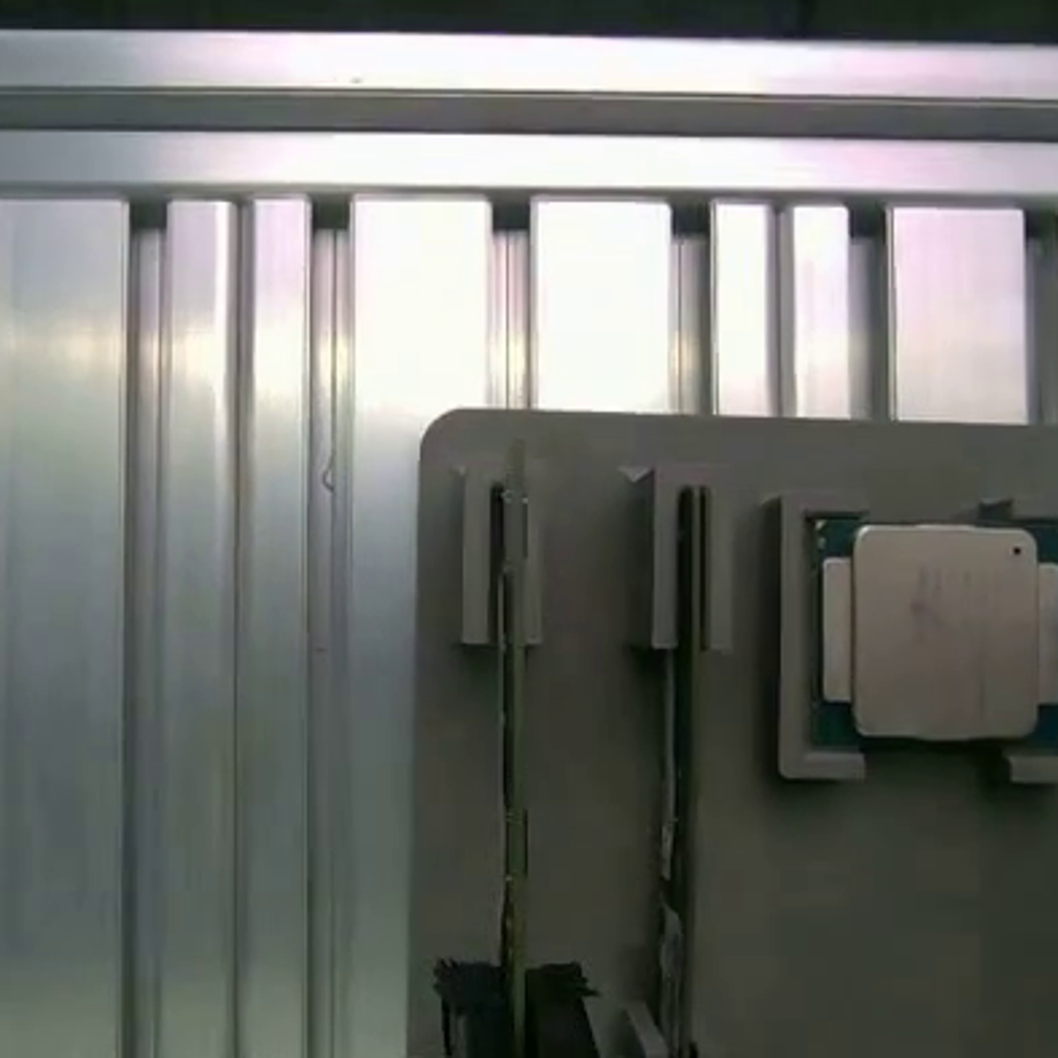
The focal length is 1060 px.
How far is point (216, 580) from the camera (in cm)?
22.9
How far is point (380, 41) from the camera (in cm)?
23.2
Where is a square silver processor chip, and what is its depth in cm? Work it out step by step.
Position in the image: (943, 596)
Edges: (947, 526), (947, 738)
Apparent size = 738 - 526 = 212 px
Actual size: about 4.2 cm
Depth = focal length * actual size / apparent size = 1060 * 4.2 / 212 = 21.0 cm
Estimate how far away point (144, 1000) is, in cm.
22.6
